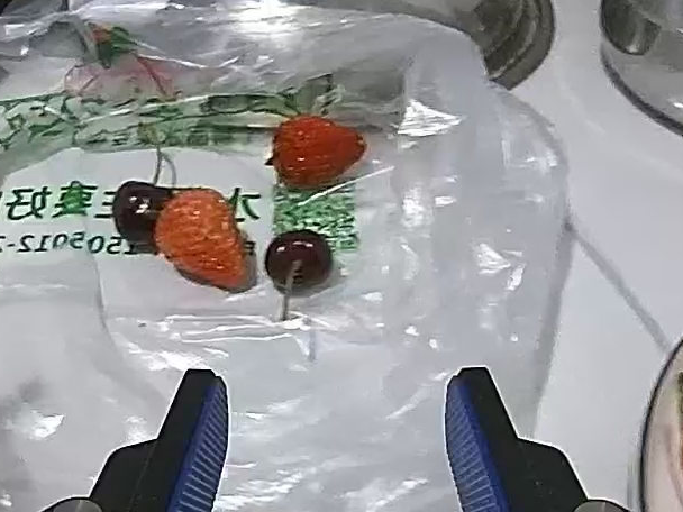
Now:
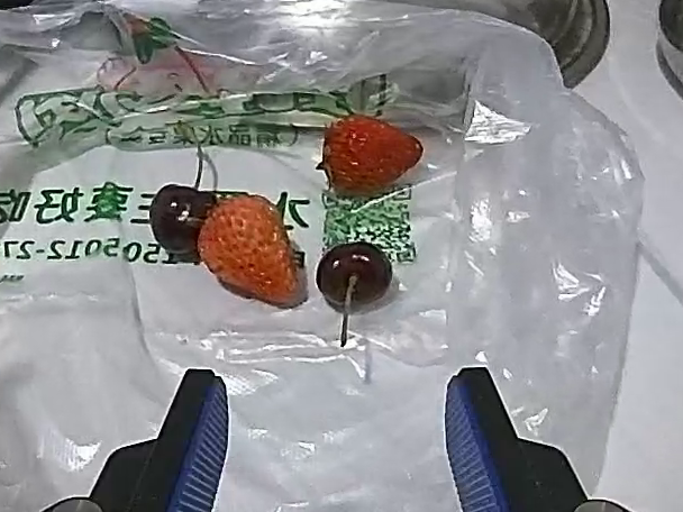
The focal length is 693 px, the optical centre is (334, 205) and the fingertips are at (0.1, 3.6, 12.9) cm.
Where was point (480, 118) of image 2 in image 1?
[412, 113]
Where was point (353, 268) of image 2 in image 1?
[297, 253]
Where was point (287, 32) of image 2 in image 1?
[238, 38]
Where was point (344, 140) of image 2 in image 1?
[291, 138]
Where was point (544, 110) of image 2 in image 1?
[472, 104]
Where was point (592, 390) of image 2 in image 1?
[512, 357]
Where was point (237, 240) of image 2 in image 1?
[190, 229]
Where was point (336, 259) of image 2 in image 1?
[281, 246]
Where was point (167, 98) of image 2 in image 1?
[129, 101]
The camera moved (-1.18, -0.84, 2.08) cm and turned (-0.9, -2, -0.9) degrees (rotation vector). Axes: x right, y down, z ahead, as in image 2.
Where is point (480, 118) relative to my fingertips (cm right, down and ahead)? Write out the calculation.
In image 1: (412, 113)
Lens distortion: small
Without the rotation = (412, 113) rotated by (0.9, 2, 0.9) degrees = (438, 103)
Parallax in x = 438 − 480 = -42 px
Pixels from centre = 438 − 334 = 104 px
Depth = (focal length × move right − pixels from centre × move ahead) ÷ parallax = (693 × (-1.18) − 104 × 2.08) ÷ (-42) = (-817.74 − 216.32) ÷ (-42) = -1034.06 ÷ (-42) = 24.6 cm
Right of the camera = (x − centre x) × depth ÷ focal length = (480 − 334) × 24.6 ÷ 693 = 5.2 cm
Down from the camera = (y − centre y) × depth ÷ focal length = (118 − 205) × 24.6 ÷ 693 = -3.1 cm
From the fingertips = (right, down, depth) − fingertips = (5.2, -3.1, 24.6) − (0.1, 3.6, 12.9) = (5.1, -6.7, 11.7) cm
Would closing now pinch that exact spot? no
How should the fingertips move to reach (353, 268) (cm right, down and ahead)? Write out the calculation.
In image 1: (297, 253)
Lens distortion: small
Without the rotation = (297, 253) rotated by (0.9, 2, 0.9) degrees = (321, 242)
Parallax in x = 321 − 353 = -32 px
Pixels from centre = 321 − 334 = -13 px
Depth = (focal length × move right − pixels from centre × move ahead) ÷ parallax = (693 × (-1.18) − (-13) × 2.08) ÷ (-32) = (-817.74 − (-27.04)) ÷ (-32) = -790.7 ÷ (-32) = 24.7 cm
Right of the camera = (x − centre x) × depth ÷ focal length = (353 − 334) × 24.7 ÷ 693 = 0.7 cm
Down from the camera = (y − centre y) × depth ÷ focal length = (268 − 205) × 24.7 ÷ 693 = 2.2 cm
From the fingertips = (right, down, depth) − fingertips = (0.7, 2.2, 24.7) − (0.1, 3.6, 12.9) = (0.6, -1.4, 11.8) cm
Would closing now pinch that exact spot? no
